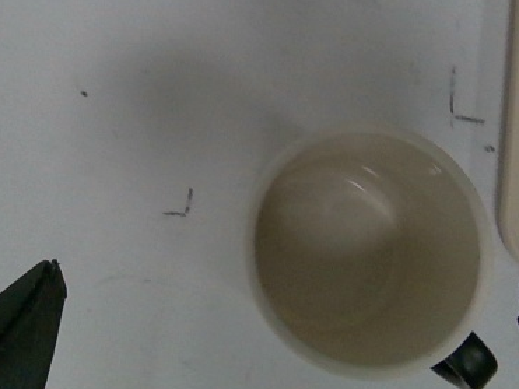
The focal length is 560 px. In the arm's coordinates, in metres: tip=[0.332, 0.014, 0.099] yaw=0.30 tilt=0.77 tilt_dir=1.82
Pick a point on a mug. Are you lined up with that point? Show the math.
Mug: pixel (371, 248)
Spot straight below the gripper: (222, 280)
Error right in the image ≈ 0.077 m
Error up in the image ≈ 0.018 m
Image right, in the arm's axes = (cos(yaw), sin(yaw)) = (cos(0.30), sin(0.30)) = (0.955, 0.296)
Image up, in the arm's axes = (-sin(yaw), cos(yaw)) = (-0.296, 0.955)
Move = error right · image right + error up · image up = 0.077 · (0.955, 0.296) + 0.018 · (-0.296, 0.955) = (0.068, 0.040) m
Target = tip + move = (0.332, 0.014) + (0.068, 0.040) = (0.400, 0.054) m
Distance to move = √(0.068² + 0.040²) = 0.079 m
Lined up (within 0.02 m)? 0.079 ≥ 0.02, so no
